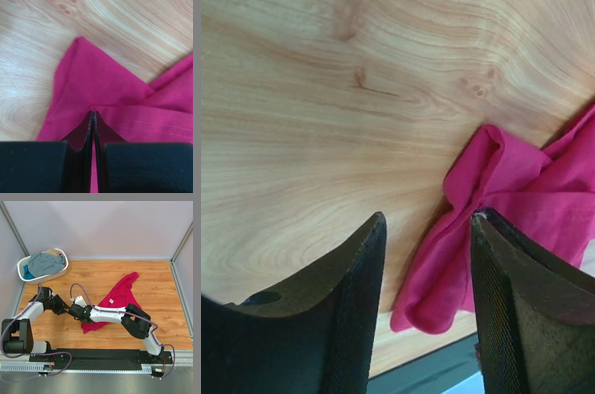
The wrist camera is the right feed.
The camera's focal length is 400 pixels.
[INFO] camera-to-shirt at (x=448, y=270) distance: 264 mm
[INFO] the shirt at (x=448, y=270) left-right offset from the jaws: right by 14 mm
